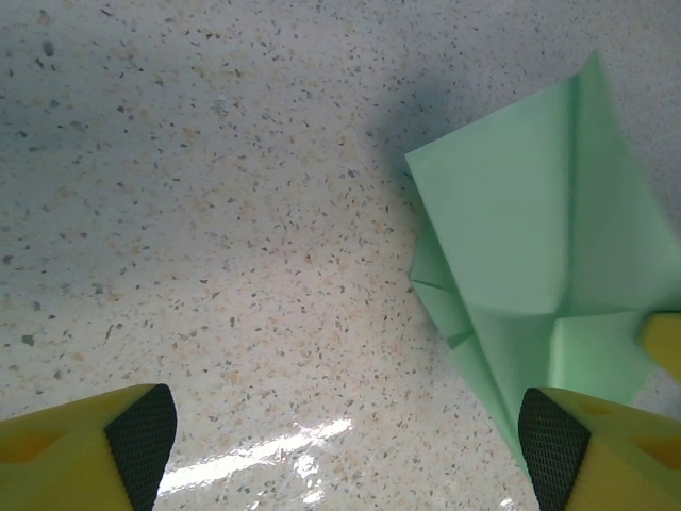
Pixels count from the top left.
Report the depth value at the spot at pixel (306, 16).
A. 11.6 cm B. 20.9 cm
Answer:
B
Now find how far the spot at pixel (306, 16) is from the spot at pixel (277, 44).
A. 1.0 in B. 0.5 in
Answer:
A
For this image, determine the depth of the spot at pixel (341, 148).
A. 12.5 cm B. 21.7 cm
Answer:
B
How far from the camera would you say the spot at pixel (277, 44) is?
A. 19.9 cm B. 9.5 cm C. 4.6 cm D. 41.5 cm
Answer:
A
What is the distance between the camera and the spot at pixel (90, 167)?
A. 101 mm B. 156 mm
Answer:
B
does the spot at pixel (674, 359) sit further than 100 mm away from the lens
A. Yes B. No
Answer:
A
